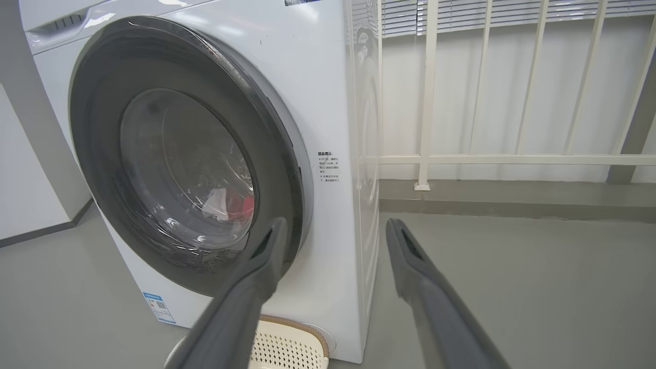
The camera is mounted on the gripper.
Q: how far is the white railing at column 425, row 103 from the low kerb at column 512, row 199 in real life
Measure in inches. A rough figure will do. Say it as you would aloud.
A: twenty-four inches
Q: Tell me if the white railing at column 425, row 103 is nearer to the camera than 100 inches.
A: yes
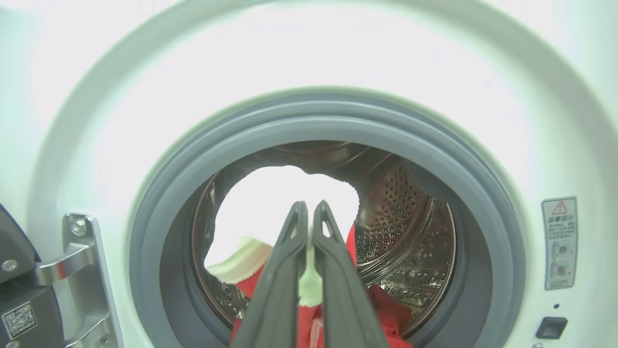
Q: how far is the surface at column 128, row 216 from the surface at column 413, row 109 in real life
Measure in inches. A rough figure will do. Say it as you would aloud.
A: nine inches
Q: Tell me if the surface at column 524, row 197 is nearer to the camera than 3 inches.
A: no
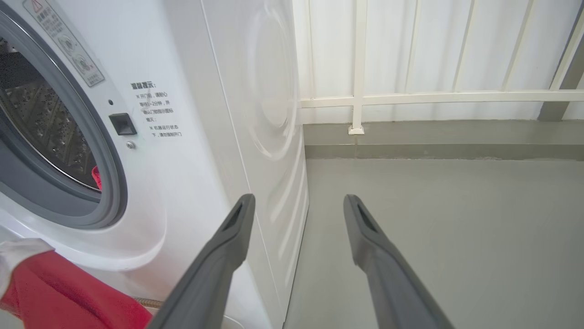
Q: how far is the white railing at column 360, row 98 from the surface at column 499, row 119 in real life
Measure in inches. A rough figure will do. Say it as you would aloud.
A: twenty-eight inches
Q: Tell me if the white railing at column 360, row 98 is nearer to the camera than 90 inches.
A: yes
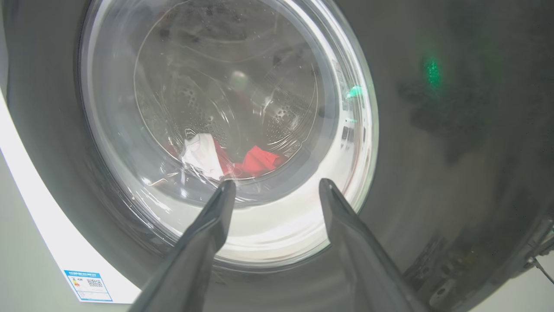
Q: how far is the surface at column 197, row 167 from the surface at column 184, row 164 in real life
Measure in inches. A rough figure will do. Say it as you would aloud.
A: one inch
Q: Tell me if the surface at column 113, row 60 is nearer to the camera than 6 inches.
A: no
